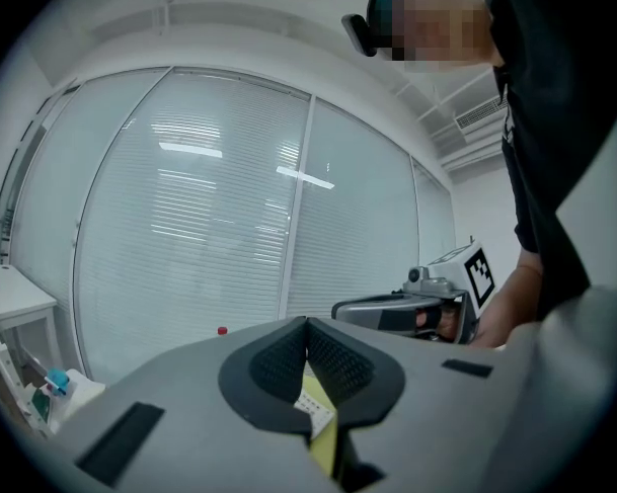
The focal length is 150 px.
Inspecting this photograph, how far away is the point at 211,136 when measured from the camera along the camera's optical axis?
59.1 centimetres

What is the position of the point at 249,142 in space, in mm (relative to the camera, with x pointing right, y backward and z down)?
(-305, -671, -546)

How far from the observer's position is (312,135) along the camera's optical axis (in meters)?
0.818

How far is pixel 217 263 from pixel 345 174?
86.4 centimetres

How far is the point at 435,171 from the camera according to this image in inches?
59.08

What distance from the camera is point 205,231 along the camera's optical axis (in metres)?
0.577

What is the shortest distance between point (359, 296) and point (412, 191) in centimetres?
106.2

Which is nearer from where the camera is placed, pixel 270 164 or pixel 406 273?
pixel 270 164

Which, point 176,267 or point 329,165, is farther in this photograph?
point 329,165

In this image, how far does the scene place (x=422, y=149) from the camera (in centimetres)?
143.5

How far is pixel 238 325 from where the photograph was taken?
604 millimetres

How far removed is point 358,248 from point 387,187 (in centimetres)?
56.8

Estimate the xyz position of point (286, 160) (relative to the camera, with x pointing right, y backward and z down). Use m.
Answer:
(-0.117, -0.742, -0.460)

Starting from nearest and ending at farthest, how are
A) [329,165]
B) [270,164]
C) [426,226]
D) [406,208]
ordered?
1. [270,164]
2. [329,165]
3. [406,208]
4. [426,226]

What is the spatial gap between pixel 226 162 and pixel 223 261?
0.474m

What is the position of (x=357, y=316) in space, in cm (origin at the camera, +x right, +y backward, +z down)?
(4.7, -13.7, 6.7)

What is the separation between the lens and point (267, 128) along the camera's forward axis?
0.713m

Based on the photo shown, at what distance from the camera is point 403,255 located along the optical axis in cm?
103.7

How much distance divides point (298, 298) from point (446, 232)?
1.856 meters

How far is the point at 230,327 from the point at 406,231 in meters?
1.303

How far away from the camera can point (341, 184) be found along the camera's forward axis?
86.2 cm

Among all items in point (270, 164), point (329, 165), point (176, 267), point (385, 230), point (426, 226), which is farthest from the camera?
point (426, 226)

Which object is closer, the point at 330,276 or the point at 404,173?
the point at 330,276
